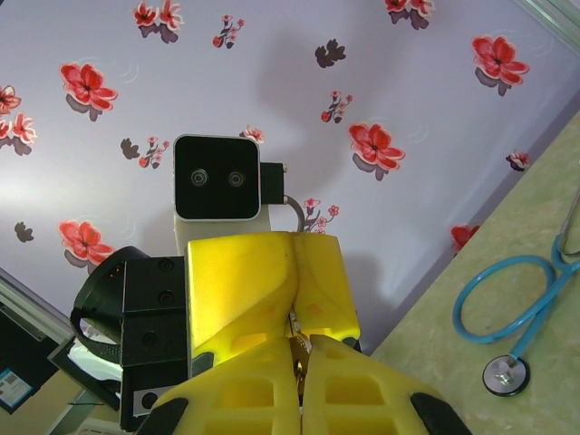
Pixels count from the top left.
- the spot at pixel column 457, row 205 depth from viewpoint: 68 centimetres
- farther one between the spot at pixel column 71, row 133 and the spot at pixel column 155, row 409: the spot at pixel column 71, row 133
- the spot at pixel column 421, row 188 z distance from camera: 68 centimetres
